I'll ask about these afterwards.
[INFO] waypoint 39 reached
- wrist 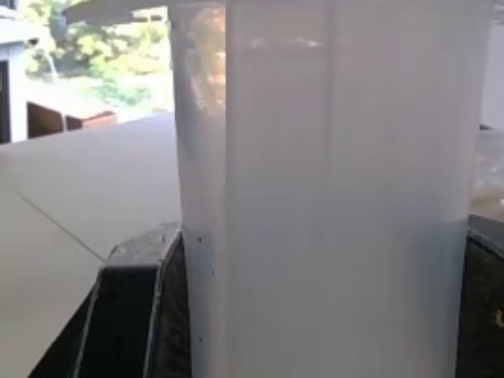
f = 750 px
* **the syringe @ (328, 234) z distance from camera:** 8.1 cm
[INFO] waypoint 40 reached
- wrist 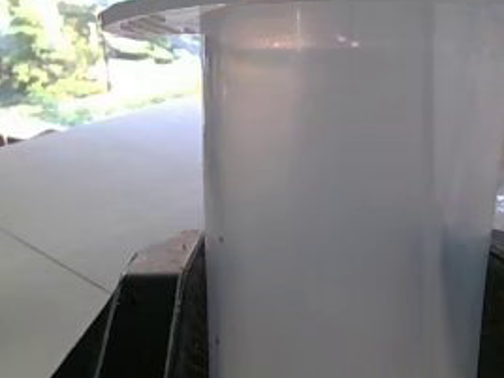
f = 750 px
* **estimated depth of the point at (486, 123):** 8.1 cm
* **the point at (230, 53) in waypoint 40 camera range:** 8.1 cm
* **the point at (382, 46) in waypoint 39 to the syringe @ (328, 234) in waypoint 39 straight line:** 2.0 cm
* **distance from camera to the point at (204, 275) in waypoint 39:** 8.8 cm
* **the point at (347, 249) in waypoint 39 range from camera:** 8.1 cm
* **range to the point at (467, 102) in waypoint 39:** 8.2 cm
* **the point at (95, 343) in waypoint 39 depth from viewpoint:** 7.1 cm
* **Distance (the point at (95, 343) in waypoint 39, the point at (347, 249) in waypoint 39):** 2.8 cm
